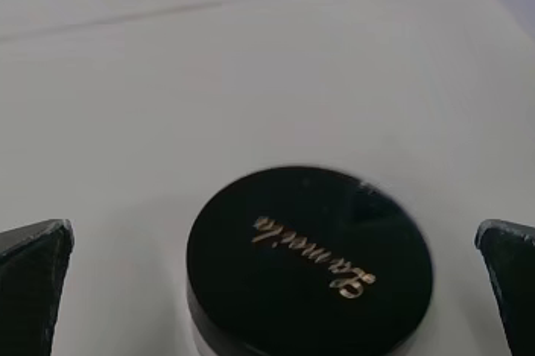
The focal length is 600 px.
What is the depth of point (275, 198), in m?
0.14
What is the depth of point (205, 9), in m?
0.24
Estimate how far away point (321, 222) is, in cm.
13.1
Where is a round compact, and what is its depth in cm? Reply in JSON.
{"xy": [312, 280], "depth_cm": 12.3}
